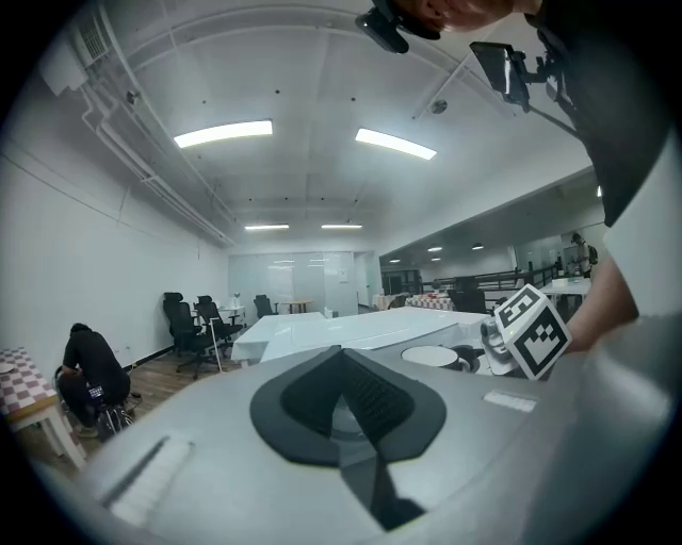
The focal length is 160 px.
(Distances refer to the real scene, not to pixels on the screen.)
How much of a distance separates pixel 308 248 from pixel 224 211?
10.045ft

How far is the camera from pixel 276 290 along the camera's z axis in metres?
5.339

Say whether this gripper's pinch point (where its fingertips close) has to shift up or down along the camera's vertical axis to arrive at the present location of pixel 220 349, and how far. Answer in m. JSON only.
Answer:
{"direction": "down", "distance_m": 1.523}

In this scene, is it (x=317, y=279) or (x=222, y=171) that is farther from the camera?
(x=317, y=279)

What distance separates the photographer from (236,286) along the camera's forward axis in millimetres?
5050

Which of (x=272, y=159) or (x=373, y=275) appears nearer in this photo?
(x=272, y=159)

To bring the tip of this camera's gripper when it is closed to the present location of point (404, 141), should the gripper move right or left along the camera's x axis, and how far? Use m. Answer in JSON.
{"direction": "right", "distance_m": 0.822}

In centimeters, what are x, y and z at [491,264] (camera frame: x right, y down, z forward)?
(603.9, -21.9, 507.9)

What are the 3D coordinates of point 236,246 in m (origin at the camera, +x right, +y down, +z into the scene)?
(-3.806, -0.855, 5.196)

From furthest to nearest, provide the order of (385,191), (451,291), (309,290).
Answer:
(309,290), (385,191), (451,291)

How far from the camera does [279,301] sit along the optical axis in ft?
17.406

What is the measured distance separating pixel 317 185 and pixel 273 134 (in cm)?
193.5

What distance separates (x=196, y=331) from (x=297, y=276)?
356.5cm

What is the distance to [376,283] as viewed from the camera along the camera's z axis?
6119mm

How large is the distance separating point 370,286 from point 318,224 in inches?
121.93

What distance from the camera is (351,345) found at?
0.244 metres

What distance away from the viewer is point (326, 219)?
5.933m

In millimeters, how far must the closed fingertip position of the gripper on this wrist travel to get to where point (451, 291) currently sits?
2355

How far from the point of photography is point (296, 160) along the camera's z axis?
304.0 cm

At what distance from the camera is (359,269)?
607.9 cm

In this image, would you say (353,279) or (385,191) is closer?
(385,191)

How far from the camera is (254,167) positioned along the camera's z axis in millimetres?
3015

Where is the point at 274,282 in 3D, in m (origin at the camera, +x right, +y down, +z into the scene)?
(-2.327, 0.441, 5.351)

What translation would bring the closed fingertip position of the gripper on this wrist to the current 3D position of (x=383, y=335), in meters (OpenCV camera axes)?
(0.069, 0.068, 0.168)

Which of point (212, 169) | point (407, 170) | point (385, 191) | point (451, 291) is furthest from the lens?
point (385, 191)

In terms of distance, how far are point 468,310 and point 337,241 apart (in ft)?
16.038

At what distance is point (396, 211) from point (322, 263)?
3.286m
